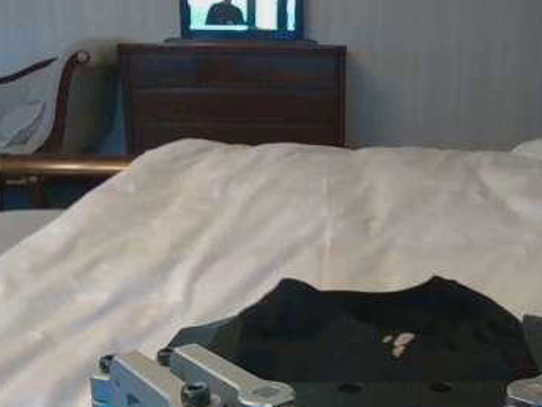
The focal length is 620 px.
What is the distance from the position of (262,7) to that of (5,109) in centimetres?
154.7

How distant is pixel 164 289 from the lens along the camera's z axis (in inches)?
32.33

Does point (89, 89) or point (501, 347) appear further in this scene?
point (89, 89)

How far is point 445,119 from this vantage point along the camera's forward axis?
3.618m

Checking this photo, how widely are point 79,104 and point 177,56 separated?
20.87 inches

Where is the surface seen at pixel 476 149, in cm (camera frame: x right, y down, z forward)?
(124.8, -33.1, 364.4)

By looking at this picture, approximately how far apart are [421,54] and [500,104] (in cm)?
56.7

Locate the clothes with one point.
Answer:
(386, 335)

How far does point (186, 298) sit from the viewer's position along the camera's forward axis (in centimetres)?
79.3

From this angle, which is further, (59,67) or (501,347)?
(59,67)

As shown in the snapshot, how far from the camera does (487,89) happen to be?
3.550 m

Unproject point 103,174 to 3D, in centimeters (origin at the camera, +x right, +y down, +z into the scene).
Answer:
(-47.3, -8.5, 184.4)

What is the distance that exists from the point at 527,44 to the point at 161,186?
9.416 feet

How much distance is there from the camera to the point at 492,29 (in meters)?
3.461

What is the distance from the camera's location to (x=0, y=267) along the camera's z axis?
850mm

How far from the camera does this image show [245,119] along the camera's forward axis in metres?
3.242

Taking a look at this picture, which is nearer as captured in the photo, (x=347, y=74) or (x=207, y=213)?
(x=207, y=213)

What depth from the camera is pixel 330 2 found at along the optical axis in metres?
3.503
